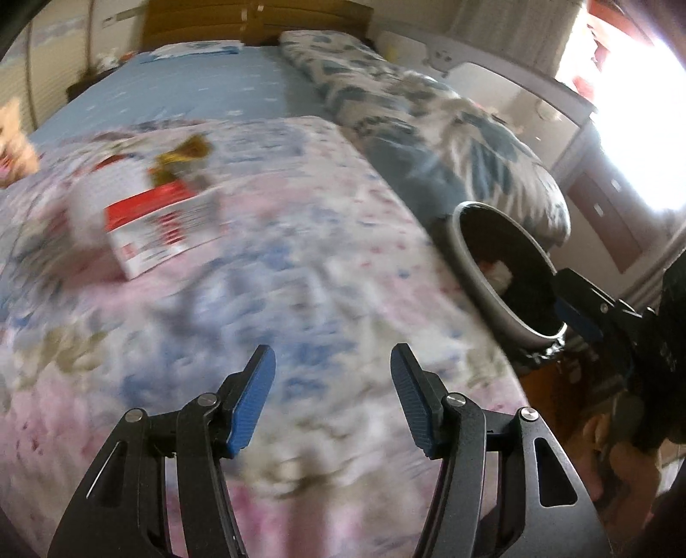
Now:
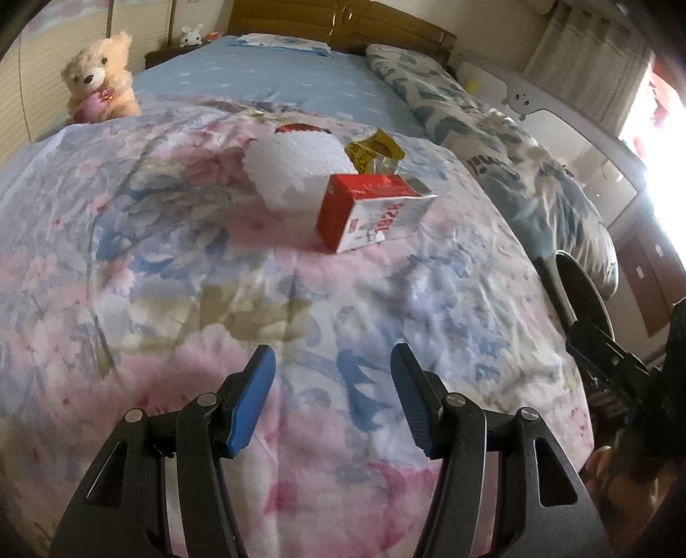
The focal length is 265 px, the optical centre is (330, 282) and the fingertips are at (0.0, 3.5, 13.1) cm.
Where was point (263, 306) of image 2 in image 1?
[77, 342]
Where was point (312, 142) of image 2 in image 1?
[107, 175]
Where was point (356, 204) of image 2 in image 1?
[115, 233]
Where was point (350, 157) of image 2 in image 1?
[155, 174]
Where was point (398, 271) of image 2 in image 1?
[192, 282]
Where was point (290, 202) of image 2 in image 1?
[95, 239]
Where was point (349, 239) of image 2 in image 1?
[137, 263]
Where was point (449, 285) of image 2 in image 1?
[256, 285]
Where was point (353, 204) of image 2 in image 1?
[112, 234]
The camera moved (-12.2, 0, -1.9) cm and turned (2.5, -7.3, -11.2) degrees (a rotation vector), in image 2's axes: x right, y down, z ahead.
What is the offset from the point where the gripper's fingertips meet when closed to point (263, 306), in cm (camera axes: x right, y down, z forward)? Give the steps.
Match in image 1: (77, 342)
Lens distortion: too large to triangulate
Estimated depth ≈ 15.2 cm
Right of the camera ≈ -4.0 cm
Down from the camera ≈ 1.4 cm
From the fingertips = (right, down, depth) − fingertips = (-4.0, 1.4, 15.2) − (0.0, 3.5, 13.1) = (-4.0, -2.1, 2.1) cm
Between the fingers? no
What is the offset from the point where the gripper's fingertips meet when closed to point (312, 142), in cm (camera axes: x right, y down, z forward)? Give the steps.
Match in image 1: (107, 175)
Lens distortion: too large to triangulate
Estimated depth ≈ 18.0 cm
Right of the camera ≈ -1.4 cm
Down from the camera ≈ -10.5 cm
From the fingertips = (right, down, depth) − fingertips = (-1.4, -10.5, 18.0) − (0.0, 3.5, 13.1) = (-1.4, -14.0, 4.9) cm
Between the fingers? no
